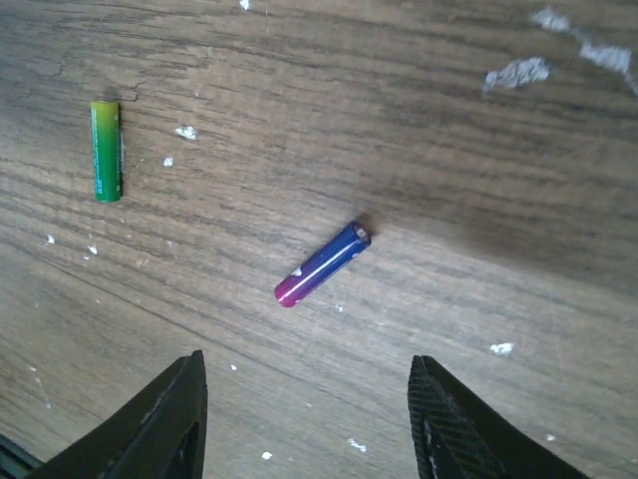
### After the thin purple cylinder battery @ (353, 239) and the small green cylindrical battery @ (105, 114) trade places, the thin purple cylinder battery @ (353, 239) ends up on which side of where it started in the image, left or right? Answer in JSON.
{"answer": "left"}

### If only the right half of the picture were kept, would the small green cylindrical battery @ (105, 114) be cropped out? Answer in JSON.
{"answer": "yes"}

